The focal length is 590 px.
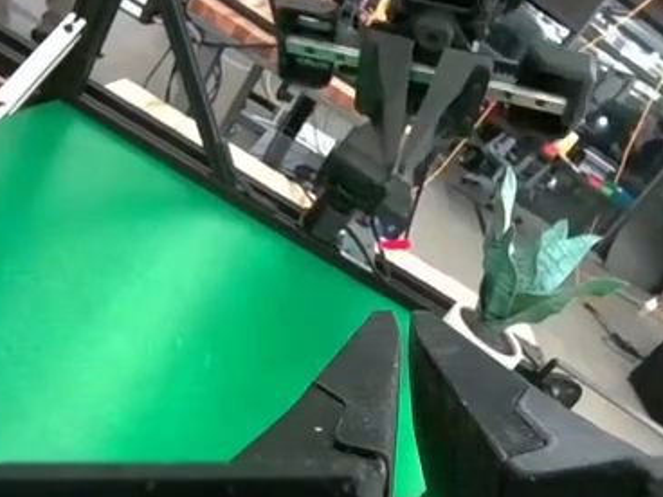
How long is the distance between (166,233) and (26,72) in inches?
9.69

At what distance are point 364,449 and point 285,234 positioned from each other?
0.727 m

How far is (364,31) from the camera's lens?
1.132 feet

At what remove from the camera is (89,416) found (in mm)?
402

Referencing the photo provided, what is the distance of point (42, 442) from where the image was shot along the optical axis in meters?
0.370

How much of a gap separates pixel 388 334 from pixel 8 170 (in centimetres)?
58.4

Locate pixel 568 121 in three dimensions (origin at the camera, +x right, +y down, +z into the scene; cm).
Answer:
(14.2, -7.6, 34.6)

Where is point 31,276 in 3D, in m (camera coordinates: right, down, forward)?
(-0.239, 0.022, 0.479)

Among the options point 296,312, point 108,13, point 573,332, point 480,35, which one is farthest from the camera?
point 573,332

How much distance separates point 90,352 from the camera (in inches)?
17.64

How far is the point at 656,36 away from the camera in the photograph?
4239 millimetres

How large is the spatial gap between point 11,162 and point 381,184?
398 millimetres

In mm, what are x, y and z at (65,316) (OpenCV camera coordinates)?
(-205, 52, 464)

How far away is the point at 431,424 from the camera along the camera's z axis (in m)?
0.086

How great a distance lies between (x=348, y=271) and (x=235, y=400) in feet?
1.109

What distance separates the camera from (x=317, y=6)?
0.351 meters

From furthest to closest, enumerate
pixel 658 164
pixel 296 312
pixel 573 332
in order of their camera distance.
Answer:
1. pixel 658 164
2. pixel 573 332
3. pixel 296 312

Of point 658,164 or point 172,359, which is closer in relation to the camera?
point 172,359

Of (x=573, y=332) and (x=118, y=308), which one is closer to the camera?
(x=118, y=308)

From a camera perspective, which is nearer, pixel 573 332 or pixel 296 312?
pixel 296 312

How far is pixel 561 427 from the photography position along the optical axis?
0.209ft

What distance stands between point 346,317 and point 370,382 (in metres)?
0.627

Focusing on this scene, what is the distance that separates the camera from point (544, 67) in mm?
330
